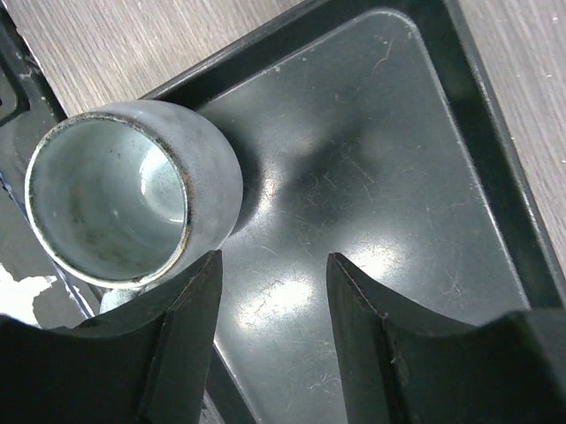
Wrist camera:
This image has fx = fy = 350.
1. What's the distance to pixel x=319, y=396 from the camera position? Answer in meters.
0.257
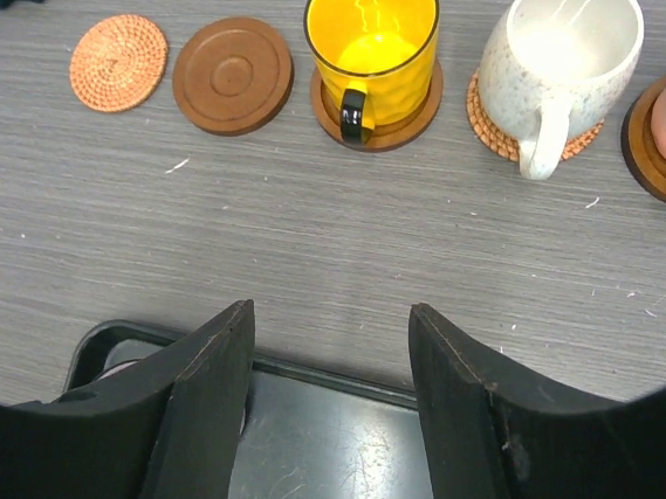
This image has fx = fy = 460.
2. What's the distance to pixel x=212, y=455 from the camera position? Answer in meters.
0.102
